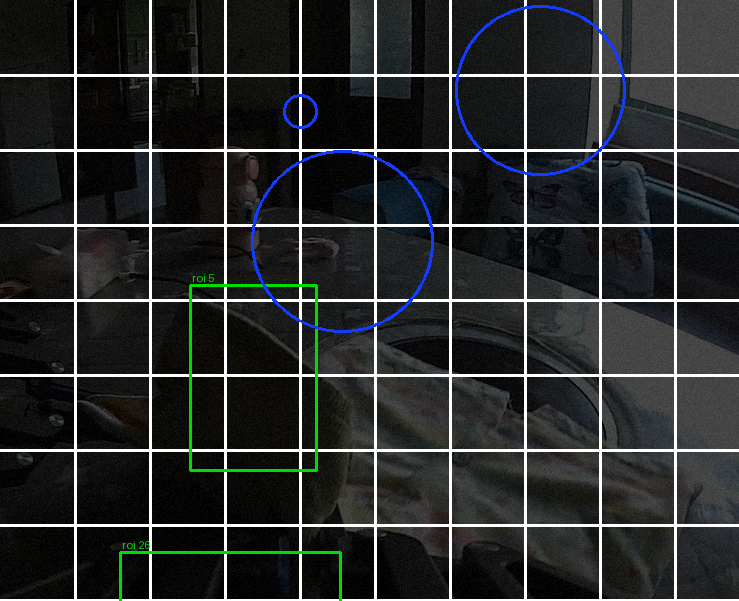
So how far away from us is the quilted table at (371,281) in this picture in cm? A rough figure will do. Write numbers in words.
sixty-four centimetres
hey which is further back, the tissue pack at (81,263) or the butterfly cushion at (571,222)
the butterfly cushion
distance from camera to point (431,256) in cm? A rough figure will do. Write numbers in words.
seventy-four centimetres
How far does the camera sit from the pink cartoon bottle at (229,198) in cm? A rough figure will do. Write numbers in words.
sixty-seven centimetres
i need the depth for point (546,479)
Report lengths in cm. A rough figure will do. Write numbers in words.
thirty centimetres
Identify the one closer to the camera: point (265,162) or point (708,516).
point (708,516)
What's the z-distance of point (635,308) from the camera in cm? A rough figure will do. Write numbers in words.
one hundred forty-eight centimetres
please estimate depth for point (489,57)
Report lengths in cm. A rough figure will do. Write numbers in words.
two hundred two centimetres
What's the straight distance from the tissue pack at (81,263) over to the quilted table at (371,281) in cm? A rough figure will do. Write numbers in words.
thirty-six centimetres
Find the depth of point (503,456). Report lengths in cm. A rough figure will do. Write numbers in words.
thirty-three centimetres
